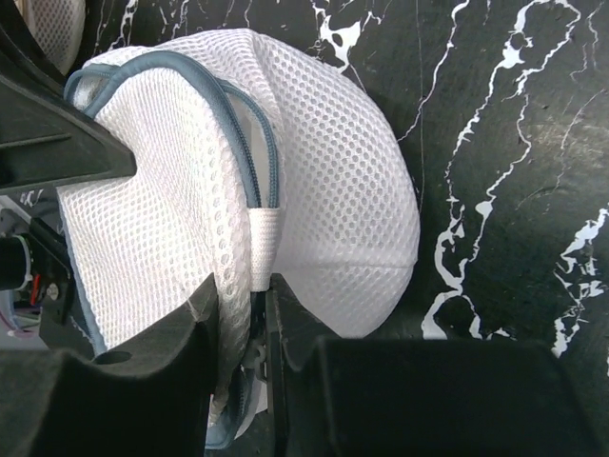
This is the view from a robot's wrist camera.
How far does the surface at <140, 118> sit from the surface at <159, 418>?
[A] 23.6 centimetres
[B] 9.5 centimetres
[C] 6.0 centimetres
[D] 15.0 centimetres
[D] 15.0 centimetres

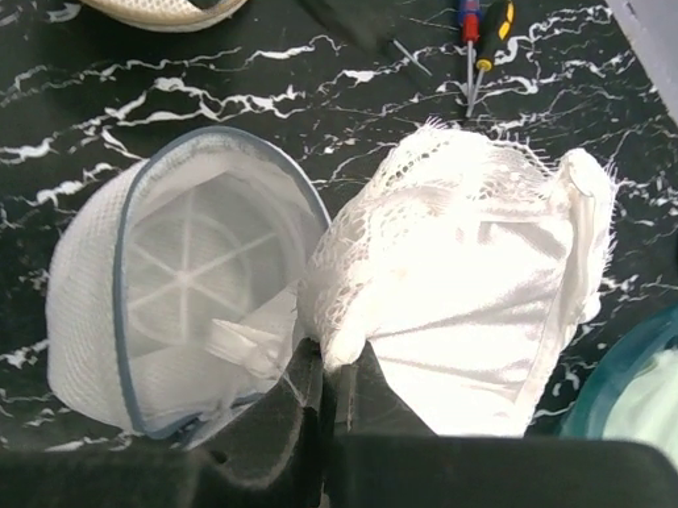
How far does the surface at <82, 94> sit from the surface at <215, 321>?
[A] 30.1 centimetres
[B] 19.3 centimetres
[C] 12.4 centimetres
[B] 19.3 centimetres

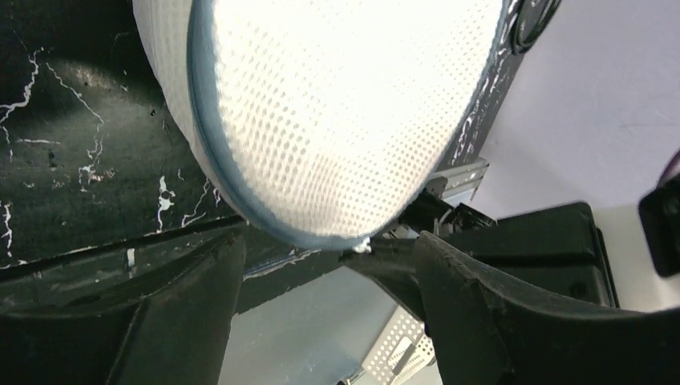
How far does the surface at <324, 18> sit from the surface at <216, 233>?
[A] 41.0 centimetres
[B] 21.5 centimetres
[B] 21.5 centimetres

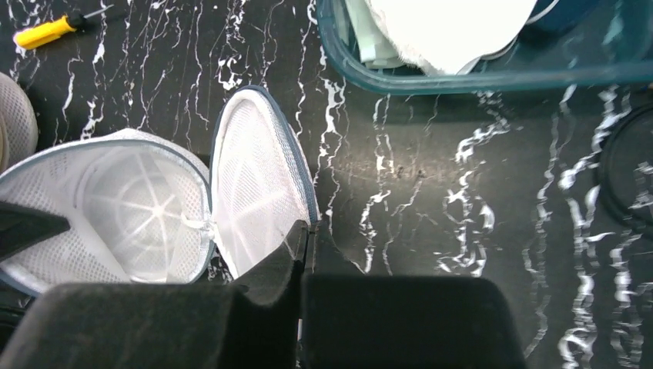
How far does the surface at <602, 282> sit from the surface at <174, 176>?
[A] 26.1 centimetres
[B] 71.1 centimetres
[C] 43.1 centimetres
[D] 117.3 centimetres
[C] 43.1 centimetres

